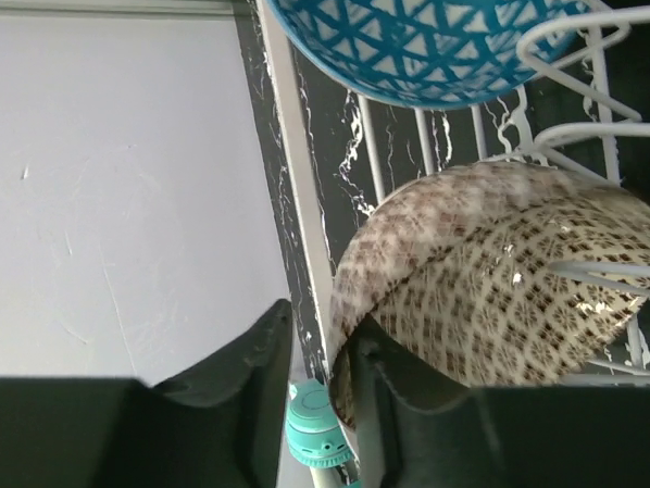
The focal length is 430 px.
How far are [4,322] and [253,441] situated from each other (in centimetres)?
53.1

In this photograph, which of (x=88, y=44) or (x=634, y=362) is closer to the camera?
(x=634, y=362)

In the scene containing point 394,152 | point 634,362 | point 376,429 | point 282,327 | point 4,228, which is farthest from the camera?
point 4,228

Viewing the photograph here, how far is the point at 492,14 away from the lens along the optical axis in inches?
5.93

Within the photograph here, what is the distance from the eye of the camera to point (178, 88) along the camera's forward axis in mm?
545

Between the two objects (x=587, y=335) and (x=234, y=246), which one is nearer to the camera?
(x=587, y=335)

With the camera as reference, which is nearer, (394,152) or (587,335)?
(587,335)

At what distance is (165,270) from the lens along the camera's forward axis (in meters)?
0.537

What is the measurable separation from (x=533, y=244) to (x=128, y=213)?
476mm

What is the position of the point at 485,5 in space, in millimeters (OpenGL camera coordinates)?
(57, 85, -151)

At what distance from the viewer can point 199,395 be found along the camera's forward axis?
0.040m

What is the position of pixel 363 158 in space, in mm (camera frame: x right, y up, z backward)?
(32, 70, -348)

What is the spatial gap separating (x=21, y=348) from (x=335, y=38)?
51.5 cm

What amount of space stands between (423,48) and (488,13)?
0.027 meters

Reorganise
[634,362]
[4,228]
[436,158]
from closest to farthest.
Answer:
[634,362] < [436,158] < [4,228]

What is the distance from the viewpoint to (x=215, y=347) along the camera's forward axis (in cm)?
56.0

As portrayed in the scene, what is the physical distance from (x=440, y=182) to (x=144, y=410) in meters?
0.110

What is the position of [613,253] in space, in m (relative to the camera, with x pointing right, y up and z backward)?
(0.114, -0.004, -0.165)

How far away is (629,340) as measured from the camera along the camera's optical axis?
0.183 metres

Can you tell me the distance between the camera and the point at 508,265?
0.608 feet

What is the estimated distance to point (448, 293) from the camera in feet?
0.610

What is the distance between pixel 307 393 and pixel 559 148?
354 millimetres

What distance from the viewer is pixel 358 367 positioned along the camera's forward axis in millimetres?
108
